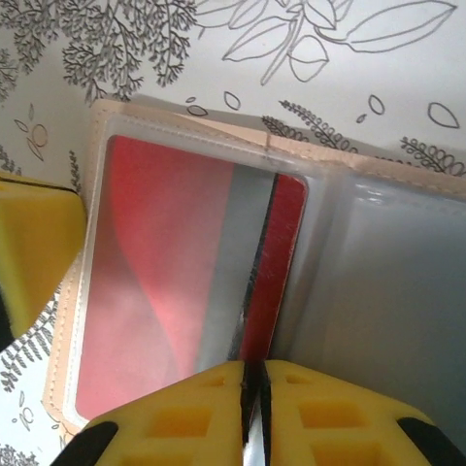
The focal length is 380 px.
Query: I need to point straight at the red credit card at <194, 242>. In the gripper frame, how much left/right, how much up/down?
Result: 1.5 cm to the left and 2.9 cm up
